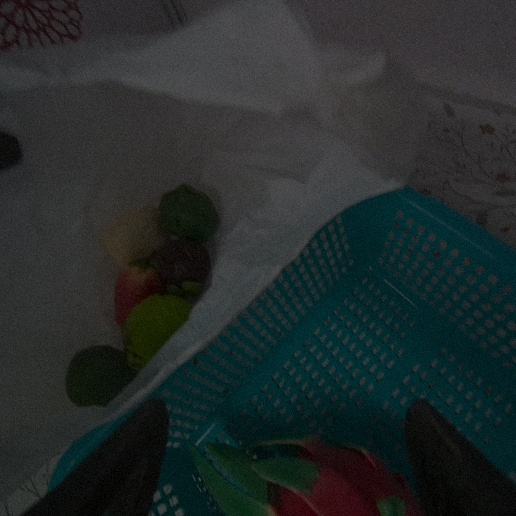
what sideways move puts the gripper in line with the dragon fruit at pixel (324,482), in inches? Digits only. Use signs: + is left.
-0.9
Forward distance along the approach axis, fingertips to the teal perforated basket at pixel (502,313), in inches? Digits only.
4.9
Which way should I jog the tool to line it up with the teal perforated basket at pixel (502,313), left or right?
right
